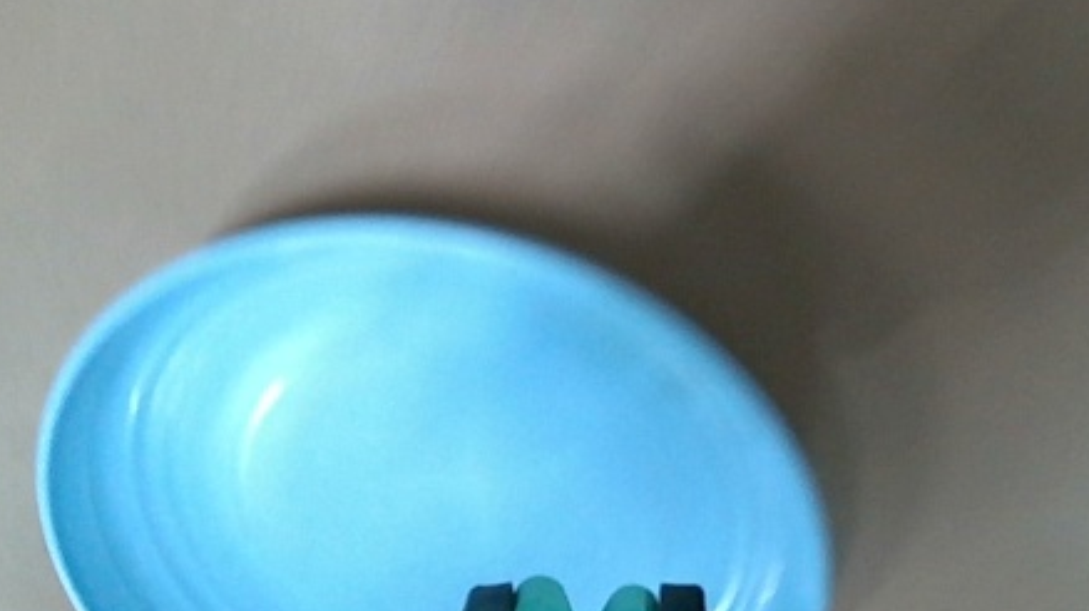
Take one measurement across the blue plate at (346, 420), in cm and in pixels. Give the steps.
Real size ≈ 18.5 cm
Edge pixels: (44, 517), (781, 424)
Size in the image = √((781 - 44)² + (517 - 424)²) = 743 px
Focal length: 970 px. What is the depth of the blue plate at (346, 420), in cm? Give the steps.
Depth = focal length × real size / size in the image = 970 × 18.5 / 743 = 24.2 cm
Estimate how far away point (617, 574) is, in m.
0.26
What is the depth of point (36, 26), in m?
0.21
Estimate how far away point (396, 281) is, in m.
0.22
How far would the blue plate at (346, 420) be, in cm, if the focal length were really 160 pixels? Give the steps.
Depth = focal length × real size / size in the image = 160 × 18.5 / 743 = 4.0 cm
